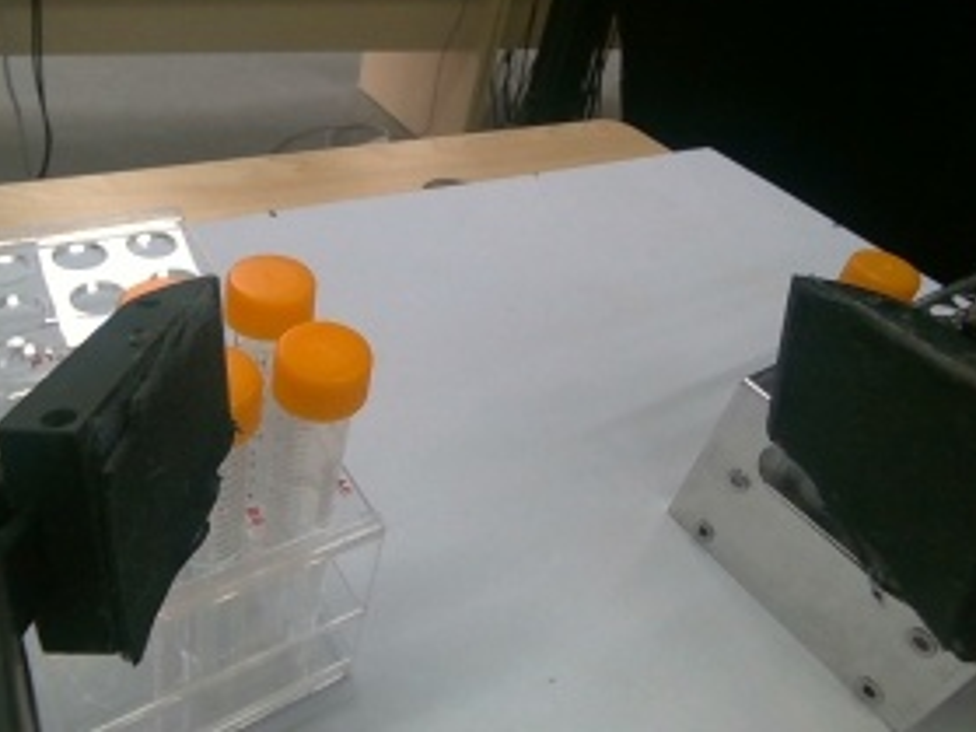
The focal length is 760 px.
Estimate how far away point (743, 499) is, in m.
0.274
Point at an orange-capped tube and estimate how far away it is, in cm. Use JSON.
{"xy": [879, 271], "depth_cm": 22.6}
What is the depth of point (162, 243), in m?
0.267
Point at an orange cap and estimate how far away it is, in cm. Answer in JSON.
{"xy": [323, 355], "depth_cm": 15.9}
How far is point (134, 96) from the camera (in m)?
2.058
